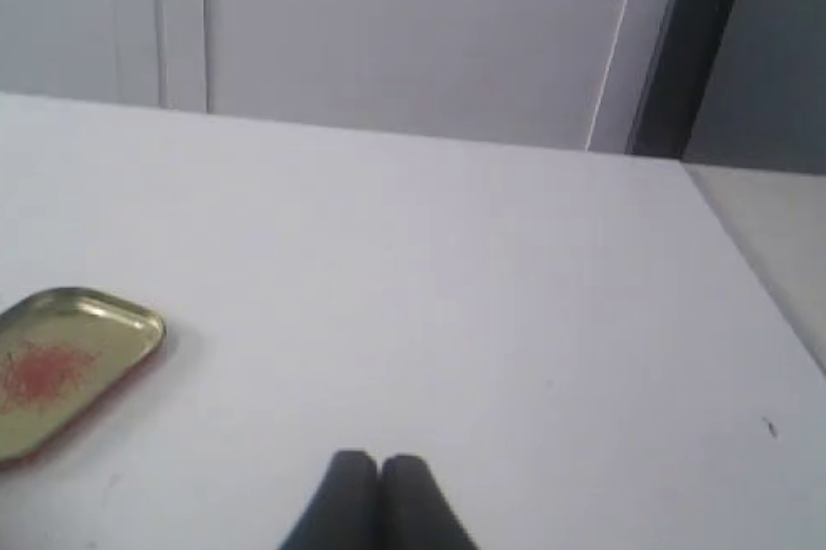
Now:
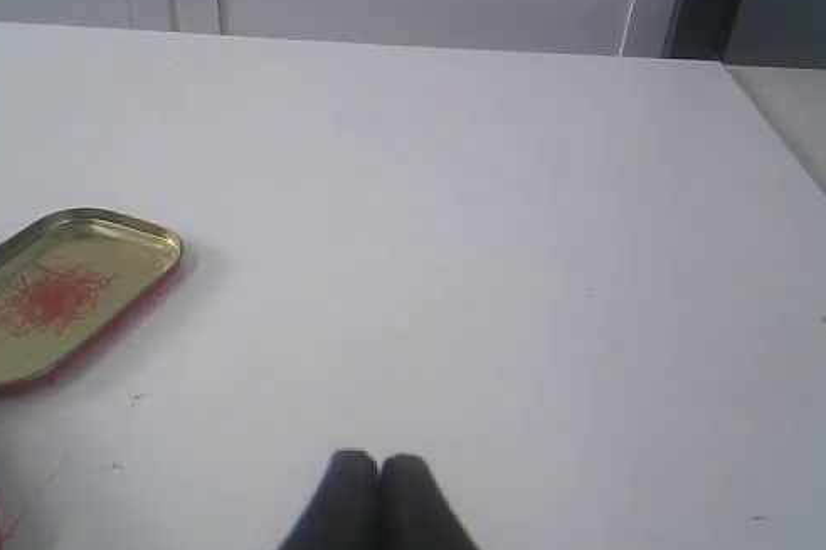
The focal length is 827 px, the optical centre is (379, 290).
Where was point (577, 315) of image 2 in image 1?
[537, 407]
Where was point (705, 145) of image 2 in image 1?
[662, 244]
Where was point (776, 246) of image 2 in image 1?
[723, 346]
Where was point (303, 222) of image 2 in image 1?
[281, 307]
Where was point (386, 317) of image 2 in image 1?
[356, 403]
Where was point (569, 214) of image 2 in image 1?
[532, 307]
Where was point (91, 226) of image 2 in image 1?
[77, 303]
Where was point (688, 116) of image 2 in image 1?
[647, 215]
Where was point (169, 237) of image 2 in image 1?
[151, 318]
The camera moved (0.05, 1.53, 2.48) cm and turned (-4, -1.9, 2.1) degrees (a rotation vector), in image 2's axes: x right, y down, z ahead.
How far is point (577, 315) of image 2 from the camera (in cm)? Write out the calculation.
In image 1: (537, 407)
Lens distortion: small
Corrected for the turn = (537, 407) rotated by (4, 1.9, -2.1) degrees = (568, 343)
Disparity in y = 343 - 315 = 28 px
Pixels from centre = 343 - 290 = 53 px
Depth = (focal length × move down - pixels from centre × move ahead) / disparity = (827 × 1.53 - 53 × 2.48) / 28 = (1265.31 - 131.44) / 28 = 1133.87 / 28 = 40.5 cm
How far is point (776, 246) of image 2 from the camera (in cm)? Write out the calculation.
In image 1: (723, 346)
Lens distortion: small
Corrected for the turn = (723, 346) rotated by (4, 1.9, -2.1) degrees = (756, 275)
Disparity in y = 275 - 246 = 29 px
Pixels from centre = 275 - 290 = -15 px
Depth = (focal length × move down - pixels from centre × move ahead) / disparity = (827 × 1.53 - (-15) × 2.48) / 29 = (1265.31 - (-37.2)) / 29 = 1302.51 / 29 = 44.9 cm
